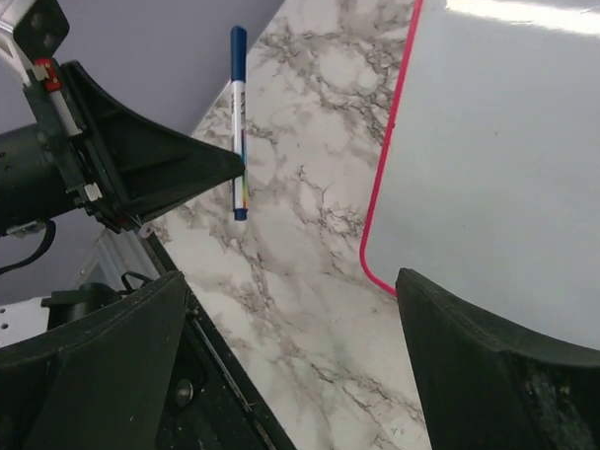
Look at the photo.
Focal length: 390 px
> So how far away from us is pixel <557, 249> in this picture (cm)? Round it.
about 23 cm
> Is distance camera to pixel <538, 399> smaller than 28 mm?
no
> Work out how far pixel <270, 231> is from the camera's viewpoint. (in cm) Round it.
about 47 cm
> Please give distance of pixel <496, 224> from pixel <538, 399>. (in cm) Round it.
about 22 cm
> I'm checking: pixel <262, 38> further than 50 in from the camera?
no
